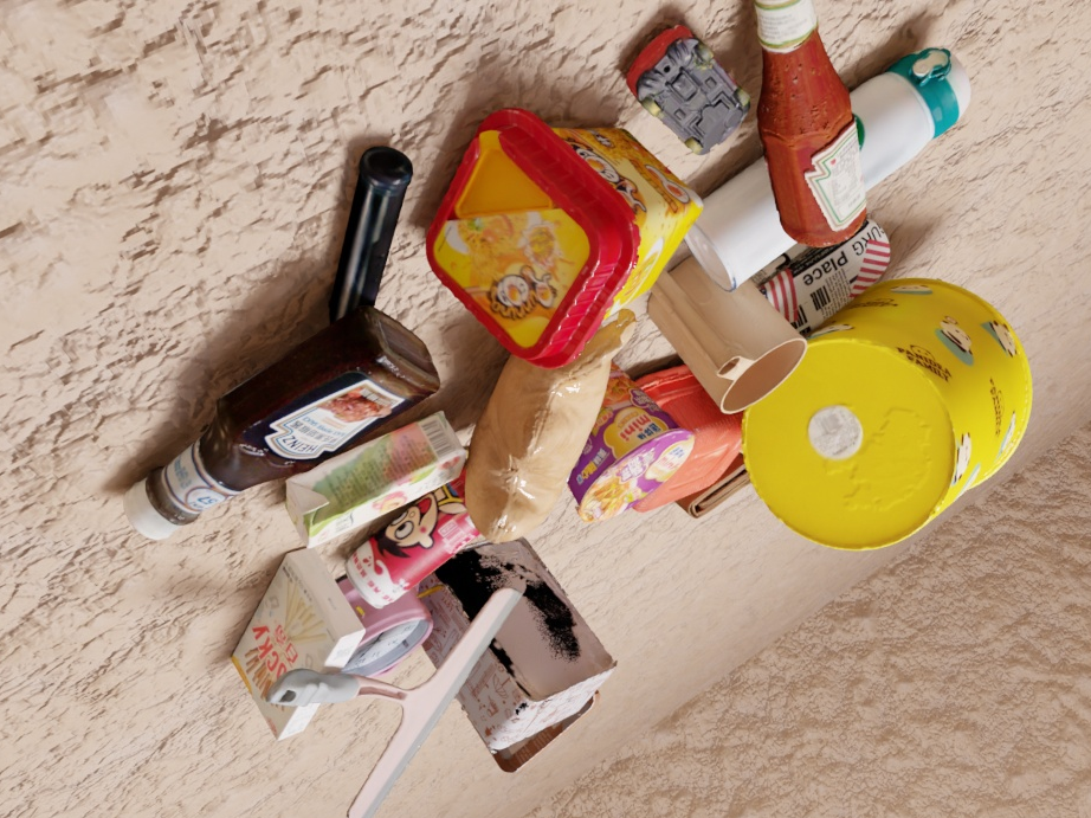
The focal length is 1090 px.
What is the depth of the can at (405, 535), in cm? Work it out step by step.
Opposite edges: (346, 576), (463, 486)
True span across the view ≈ 12.1 cm
Span in pixels = √((463 − 346)² + (576 − 486)²) = 148 px
Depth = focal length × true span ÷ span in pixels = 1090 × 12.1 ÷ 148 = 89.1 cm
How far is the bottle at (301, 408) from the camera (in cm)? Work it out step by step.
Opposite edges: (127, 518), (417, 338)
True span across the view ≈ 19.6 cm
Span in pixels = √((417 − 127)² + (518 − 338)²) = 341 px
Depth = focal length × true span ÷ span in pixels = 1090 × 19.6 ÷ 341 = 62.7 cm
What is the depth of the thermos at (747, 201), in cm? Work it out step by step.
Opposite edges: (698, 263), (962, 65)
True span across the view ≈ 23.6 cm
Span in pixels = √((962 − 698)² + (263 − 65)²) = 330 px
Depth = focal length × true span ÷ span in pixels = 1090 × 23.6 ÷ 330 = 78.0 cm
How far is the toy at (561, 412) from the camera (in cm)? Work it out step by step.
Opposite edges: (613, 316), (515, 540)
True span across the view ≈ 16.9 cm
Span in pixels = √((613 − 515)² + (540 − 316)²) = 244 px
Depth = focal length × true span ÷ span in pixels = 1090 × 16.9 ÷ 244 = 75.5 cm
